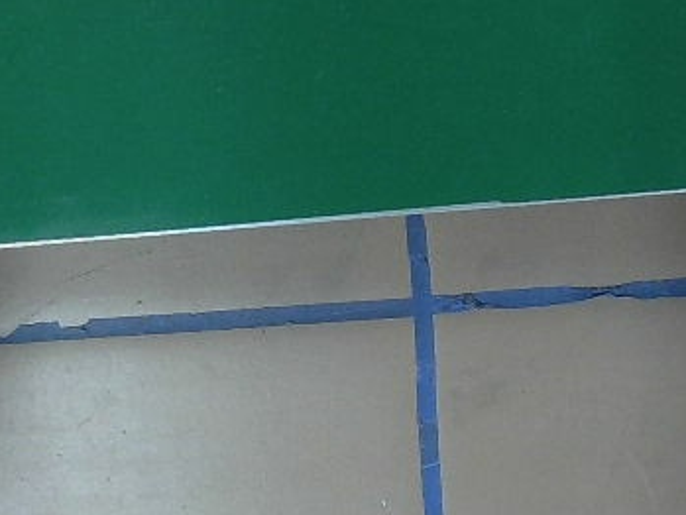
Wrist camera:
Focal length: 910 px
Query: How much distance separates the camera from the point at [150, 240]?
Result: ~47.5 centimeters
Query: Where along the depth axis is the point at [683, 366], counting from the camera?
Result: ~47.2 centimeters
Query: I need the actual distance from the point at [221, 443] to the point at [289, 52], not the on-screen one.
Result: ~20.6 centimeters
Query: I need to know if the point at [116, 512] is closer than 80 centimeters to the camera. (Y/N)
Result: Y
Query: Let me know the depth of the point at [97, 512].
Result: ~48.1 centimeters
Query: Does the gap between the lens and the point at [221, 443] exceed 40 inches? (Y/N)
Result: N
